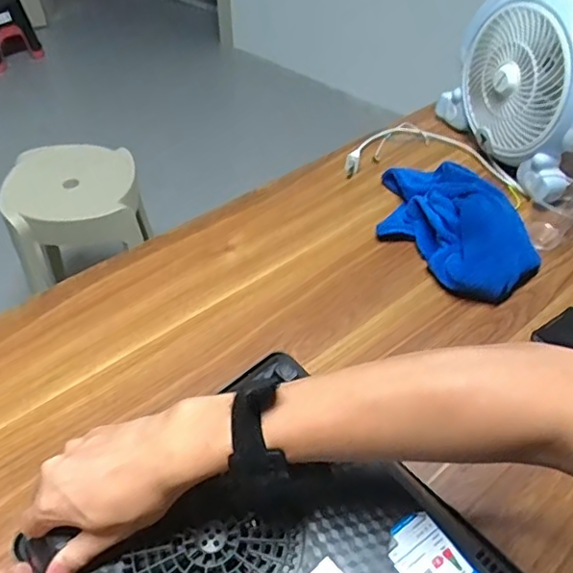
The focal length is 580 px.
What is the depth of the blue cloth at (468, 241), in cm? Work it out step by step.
Edges: (383, 172), (527, 280)
Real size ≈ 21.9 cm
Apparent size = √((527 - 383)² + (280 - 172)²) = 180 px
Distance = focal length · real size / apparent size = 580 · 21.9 / 180 = 70.6 cm
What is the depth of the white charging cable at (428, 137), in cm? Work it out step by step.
Edges: (343, 170), (522, 188)
Real size ≈ 26.5 cm
Apparent size = √((522 - 343)² + (188 - 170)²) = 180 px
Distance = focal length · real size / apparent size = 580 · 26.5 / 180 = 85.4 cm
